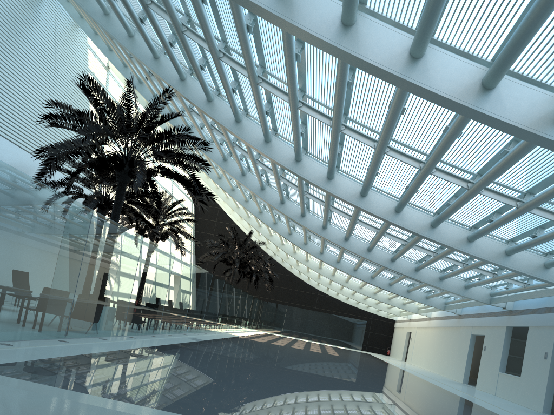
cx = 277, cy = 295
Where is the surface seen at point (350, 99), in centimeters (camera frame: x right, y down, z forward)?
(132, -353, 848)

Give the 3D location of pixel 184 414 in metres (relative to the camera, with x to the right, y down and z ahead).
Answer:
(-1.02, 1.32, 5.20)

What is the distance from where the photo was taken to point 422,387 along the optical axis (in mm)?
15438

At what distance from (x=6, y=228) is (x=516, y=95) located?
7.25 metres

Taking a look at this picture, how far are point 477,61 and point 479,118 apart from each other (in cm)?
73

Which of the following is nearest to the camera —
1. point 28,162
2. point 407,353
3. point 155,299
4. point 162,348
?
point 162,348

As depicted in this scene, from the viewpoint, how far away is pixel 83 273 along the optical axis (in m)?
9.60

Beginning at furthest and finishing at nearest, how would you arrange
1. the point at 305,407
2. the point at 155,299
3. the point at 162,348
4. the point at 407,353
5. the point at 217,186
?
the point at 407,353 → the point at 217,186 → the point at 155,299 → the point at 162,348 → the point at 305,407

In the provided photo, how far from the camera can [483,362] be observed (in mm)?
19289

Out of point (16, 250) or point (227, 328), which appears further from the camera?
point (227, 328)

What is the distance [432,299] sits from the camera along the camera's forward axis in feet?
77.3

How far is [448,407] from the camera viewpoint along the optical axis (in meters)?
10.9

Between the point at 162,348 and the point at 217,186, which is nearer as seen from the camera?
the point at 162,348

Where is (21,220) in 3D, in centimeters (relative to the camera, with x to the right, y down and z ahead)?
(-400, -118, 739)

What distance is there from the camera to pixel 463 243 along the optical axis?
11688mm

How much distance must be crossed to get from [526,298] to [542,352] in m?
1.75

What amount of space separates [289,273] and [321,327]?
5848mm

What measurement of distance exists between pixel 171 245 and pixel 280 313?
11.3 m

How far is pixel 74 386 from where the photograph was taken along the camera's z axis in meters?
5.55

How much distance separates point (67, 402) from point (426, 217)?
973 centimetres

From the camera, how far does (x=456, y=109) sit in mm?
5908

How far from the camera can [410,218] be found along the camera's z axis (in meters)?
11.8

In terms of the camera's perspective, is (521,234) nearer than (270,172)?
Yes
